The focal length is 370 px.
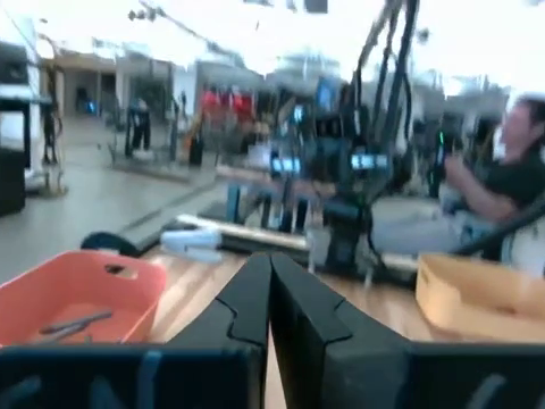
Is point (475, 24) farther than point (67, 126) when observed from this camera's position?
No

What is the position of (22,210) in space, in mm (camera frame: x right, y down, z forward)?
(-2351, 58, 3237)

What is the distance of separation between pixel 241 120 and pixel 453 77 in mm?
2503

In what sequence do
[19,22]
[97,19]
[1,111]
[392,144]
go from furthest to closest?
[97,19], [19,22], [1,111], [392,144]

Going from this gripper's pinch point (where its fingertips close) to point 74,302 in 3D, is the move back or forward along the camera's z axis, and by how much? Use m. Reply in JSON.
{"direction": "forward", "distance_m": 0.354}

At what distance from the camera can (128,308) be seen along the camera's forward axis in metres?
0.47

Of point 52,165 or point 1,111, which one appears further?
point 52,165

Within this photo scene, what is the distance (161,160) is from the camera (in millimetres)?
5065

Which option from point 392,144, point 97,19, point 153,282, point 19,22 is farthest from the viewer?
point 97,19

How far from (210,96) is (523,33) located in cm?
351.0

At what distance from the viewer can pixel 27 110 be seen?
376.0 centimetres

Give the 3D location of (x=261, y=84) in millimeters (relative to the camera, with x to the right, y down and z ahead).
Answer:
(-151, -1536, 4735)

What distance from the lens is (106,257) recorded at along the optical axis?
470mm

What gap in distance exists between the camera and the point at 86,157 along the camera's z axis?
16.646 feet

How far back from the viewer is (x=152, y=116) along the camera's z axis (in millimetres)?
4944

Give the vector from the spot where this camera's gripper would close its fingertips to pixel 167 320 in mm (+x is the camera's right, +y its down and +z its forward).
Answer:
(-143, 138, 376)

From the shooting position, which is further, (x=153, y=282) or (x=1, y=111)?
(x=1, y=111)

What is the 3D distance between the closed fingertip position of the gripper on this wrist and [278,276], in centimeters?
2.3

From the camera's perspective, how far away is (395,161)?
0.57m

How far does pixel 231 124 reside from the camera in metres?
4.90

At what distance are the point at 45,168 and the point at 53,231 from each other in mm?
1444

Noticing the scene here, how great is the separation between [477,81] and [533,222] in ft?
13.67

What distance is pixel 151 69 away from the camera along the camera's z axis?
4799 millimetres

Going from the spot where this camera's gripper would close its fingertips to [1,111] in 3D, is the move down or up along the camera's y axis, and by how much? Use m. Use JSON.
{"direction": "up", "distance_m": 0.938}

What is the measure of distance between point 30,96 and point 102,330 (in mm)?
4399

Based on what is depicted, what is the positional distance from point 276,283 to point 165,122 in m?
5.23

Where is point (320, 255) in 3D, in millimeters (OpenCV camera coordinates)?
(94, 101, 747)
